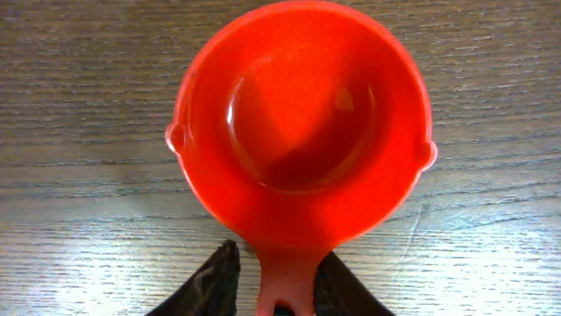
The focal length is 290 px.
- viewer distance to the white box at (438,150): Can't see any white box
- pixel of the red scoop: (298,123)
